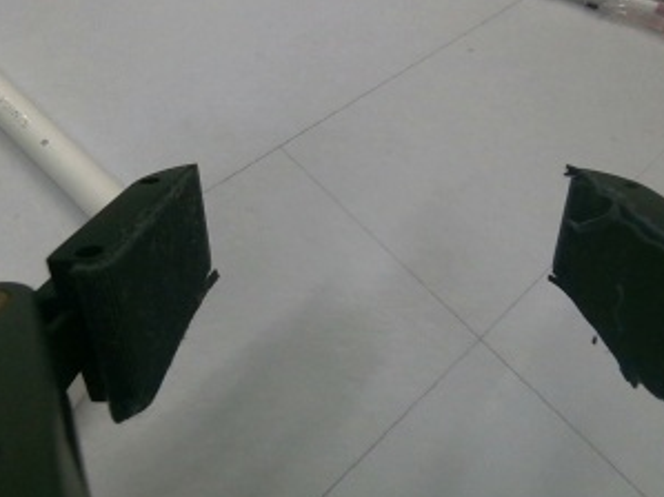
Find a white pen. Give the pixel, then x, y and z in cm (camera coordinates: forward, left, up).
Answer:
(1,103), at (16.2, 10.9, 4.8)

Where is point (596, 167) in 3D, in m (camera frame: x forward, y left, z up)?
(0.170, -0.096, 0.029)

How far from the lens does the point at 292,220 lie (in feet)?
0.508

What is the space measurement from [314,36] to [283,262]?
106mm

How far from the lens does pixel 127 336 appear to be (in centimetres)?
7.4

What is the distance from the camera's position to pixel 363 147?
171 mm

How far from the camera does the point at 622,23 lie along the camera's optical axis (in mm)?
212

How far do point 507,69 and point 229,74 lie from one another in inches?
4.40

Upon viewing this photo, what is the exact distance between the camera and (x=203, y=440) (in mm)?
122

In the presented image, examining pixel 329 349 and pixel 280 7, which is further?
pixel 280 7

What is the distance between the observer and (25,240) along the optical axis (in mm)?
148

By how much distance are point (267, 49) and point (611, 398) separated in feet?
0.564

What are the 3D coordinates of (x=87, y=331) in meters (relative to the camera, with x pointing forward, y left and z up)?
(0.073, 0.036, -0.012)

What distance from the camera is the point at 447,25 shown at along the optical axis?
0.675 feet

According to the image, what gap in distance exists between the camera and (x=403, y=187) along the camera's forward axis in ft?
0.534

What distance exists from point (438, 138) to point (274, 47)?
78 mm

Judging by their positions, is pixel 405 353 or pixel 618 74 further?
pixel 618 74

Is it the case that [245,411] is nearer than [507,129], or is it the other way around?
[245,411]
